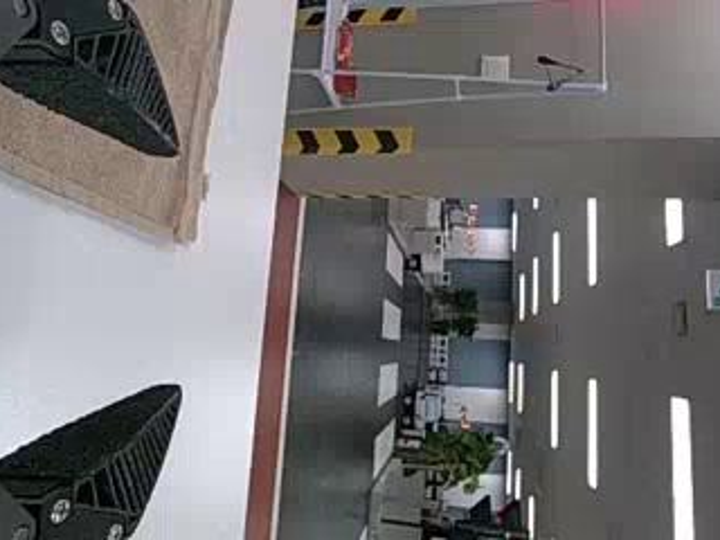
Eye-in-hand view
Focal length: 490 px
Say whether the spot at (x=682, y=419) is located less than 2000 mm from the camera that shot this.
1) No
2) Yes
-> 1
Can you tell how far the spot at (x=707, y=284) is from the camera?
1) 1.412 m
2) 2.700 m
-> 2
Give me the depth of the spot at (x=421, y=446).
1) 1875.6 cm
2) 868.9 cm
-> 2
